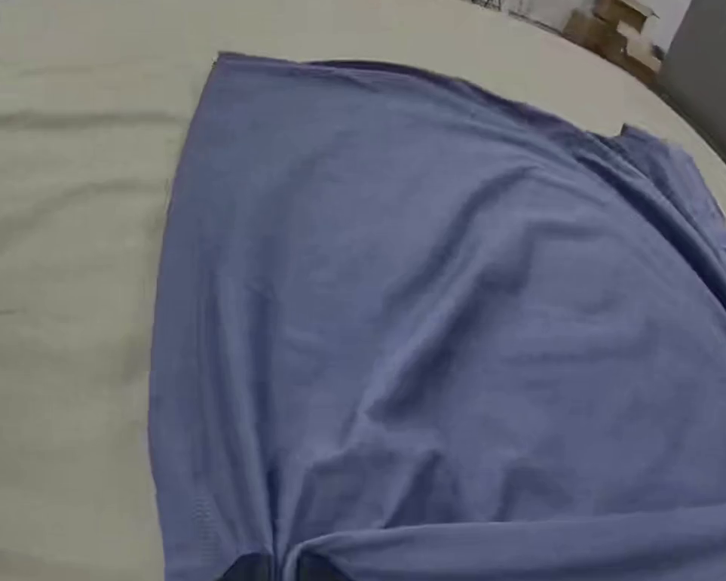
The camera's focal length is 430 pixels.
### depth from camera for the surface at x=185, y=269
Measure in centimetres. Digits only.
20.3

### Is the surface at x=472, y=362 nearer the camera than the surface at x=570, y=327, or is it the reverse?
surface at x=472, y=362

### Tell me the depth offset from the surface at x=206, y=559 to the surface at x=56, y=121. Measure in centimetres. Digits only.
15.5

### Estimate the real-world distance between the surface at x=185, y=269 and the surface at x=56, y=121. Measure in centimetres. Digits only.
21.7

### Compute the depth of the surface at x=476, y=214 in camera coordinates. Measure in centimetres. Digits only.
28.9

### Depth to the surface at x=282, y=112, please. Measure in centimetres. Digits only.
32.7

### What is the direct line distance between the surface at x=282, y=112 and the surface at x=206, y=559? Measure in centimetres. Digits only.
31.5

